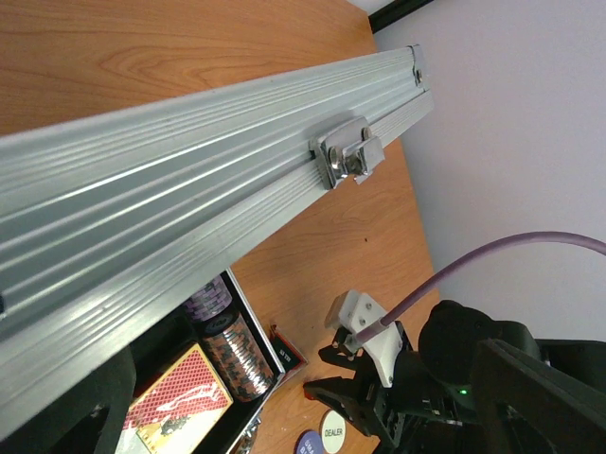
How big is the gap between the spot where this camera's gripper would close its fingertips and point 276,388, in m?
0.317

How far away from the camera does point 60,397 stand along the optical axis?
67 mm

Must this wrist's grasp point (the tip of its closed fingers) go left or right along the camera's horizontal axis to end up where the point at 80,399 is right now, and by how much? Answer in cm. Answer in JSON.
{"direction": "left", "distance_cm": 4.5}

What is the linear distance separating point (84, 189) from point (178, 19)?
0.383 meters

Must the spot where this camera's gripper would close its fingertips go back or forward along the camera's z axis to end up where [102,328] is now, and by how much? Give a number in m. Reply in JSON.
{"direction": "back", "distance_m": 0.031}

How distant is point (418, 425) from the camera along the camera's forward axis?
1.901 ft

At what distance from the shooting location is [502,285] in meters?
0.782

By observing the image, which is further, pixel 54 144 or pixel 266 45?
pixel 266 45

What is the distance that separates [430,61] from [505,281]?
48.8cm

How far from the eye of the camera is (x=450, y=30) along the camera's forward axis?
737 millimetres

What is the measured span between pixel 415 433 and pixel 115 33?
0.644 meters

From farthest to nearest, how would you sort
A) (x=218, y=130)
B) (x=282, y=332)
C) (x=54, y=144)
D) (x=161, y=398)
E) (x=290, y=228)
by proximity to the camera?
(x=290, y=228) > (x=282, y=332) > (x=161, y=398) > (x=218, y=130) > (x=54, y=144)

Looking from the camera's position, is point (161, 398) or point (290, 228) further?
point (290, 228)

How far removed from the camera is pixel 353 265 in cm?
54.9

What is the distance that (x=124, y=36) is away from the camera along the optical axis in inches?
12.83

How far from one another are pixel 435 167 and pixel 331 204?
389mm

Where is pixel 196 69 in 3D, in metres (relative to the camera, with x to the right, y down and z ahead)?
(-0.107, -0.166, 0.382)

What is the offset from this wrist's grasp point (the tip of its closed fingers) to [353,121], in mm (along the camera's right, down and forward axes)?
(16, -68, 20)

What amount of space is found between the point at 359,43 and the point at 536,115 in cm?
35.7

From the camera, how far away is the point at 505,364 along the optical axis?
0.261 feet

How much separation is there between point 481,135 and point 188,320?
2.262 ft

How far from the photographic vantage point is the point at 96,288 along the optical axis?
64 mm

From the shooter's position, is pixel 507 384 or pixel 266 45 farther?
pixel 266 45

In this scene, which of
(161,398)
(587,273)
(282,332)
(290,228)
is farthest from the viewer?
(587,273)

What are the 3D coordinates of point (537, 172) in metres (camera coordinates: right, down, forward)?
(0.455, -0.108, 0.701)

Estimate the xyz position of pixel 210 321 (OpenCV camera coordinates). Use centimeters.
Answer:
(-7.4, 7.7, 31.0)

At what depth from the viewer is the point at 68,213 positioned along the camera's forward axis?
62 millimetres
